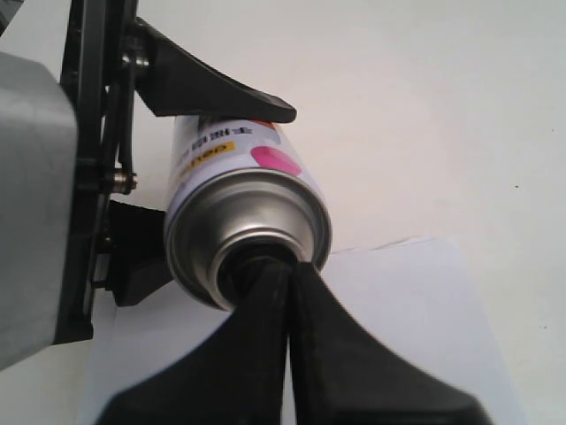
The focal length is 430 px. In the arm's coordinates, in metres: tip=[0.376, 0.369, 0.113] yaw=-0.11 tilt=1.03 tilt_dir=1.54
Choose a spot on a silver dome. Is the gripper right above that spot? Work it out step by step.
Silver dome: pixel (221, 221)
Spot straight below the gripper: (310, 421)
Error right in the picture ≈ -0.020 m
Error up in the picture ≈ 0.029 m
Picture right, in the arm's axes = (cos(yaw), sin(yaw)) = (cos(-0.11), sin(-0.11)) = (0.994, -0.110)
Picture up, in the arm's axes = (-sin(yaw), cos(yaw)) = (0.110, 0.994)
Move = error right × picture right + error up × picture up = -0.020 × (0.994, -0.110) + 0.029 × (0.110, 0.994) = (-0.017, 0.031) m
New position = tip + move = (0.376, 0.369) + (-0.017, 0.031) = (0.359, 0.400) m
Distance to move = √((-0.017)² + 0.031²) = 0.035 m
Lined up (within 0.02 m)? 0.035 ≥ 0.02, so no
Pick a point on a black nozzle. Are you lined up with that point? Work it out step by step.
Black nozzle: pixel (237, 263)
Spot straight below the gripper: (310, 421)
Error right in the picture ≈ -0.016 m
Error up in the picture ≈ 0.016 m
Picture right, in the arm's axes = (cos(yaw), sin(yaw)) = (cos(-0.11), sin(-0.11)) = (0.994, -0.110)
Picture up, in the arm's axes = (-sin(yaw), cos(yaw)) = (0.110, 0.994)
Move = error right × picture right + error up × picture up = -0.016 × (0.994, -0.110) + 0.016 × (0.110, 0.994) = (-0.014, 0.018) m
New position = tip + move = (0.376, 0.369) + (-0.014, 0.018) = (0.362, 0.387) m
Distance to move = √((-0.014)² + 0.018²) = 0.023 m
Lined up (within 0.02 m)? 0.023 ≥ 0.02, so no
